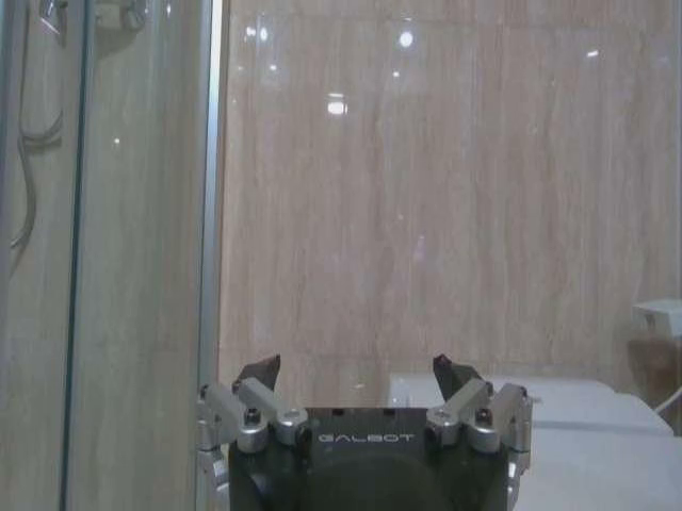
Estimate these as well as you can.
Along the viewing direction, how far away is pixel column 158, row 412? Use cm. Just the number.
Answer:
66.0
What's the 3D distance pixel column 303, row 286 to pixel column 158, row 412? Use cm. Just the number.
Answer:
32.9
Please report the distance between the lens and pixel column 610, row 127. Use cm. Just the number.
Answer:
78.8
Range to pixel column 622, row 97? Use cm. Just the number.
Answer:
79.2
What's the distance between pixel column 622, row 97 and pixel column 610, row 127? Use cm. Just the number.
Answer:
6.2
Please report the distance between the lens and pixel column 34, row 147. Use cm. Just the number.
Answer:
72.7
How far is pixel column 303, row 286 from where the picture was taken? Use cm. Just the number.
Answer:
75.3
